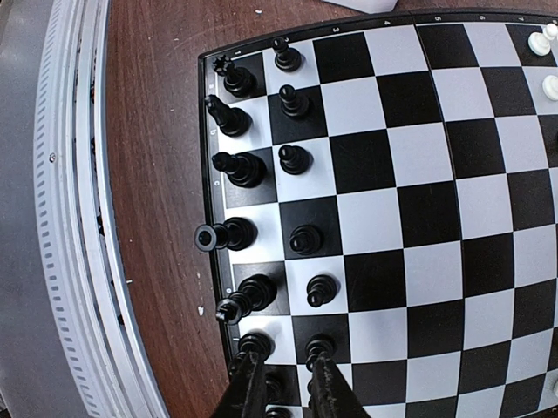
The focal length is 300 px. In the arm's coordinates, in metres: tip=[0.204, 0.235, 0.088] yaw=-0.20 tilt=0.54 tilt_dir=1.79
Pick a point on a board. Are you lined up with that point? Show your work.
Board: at (429, 186)
Where the gripper would land: (315, 315)
Offset right in the image ≈ 0.062 m
Offset up in the image ≈ 0.067 m
Image right, in the arm's axes = (cos(yaw), sin(yaw)) = (cos(-0.20), sin(-0.20)) = (0.980, -0.199)
Image up, in the arm's axes = (-sin(yaw), cos(yaw)) = (0.199, 0.980)
Move = offset right × image right + offset up × image up = 0.062 × (0.980, -0.199) + 0.067 × (0.199, 0.980) = (0.074, 0.053) m
Goal = tip + move = (0.204, 0.235) + (0.074, 0.053) = (0.278, 0.288) m
Length of the move = √(0.074² + 0.053²) = 0.091 m
Lined up (within 0.02 m)? 0.091 ≥ 0.02, so no
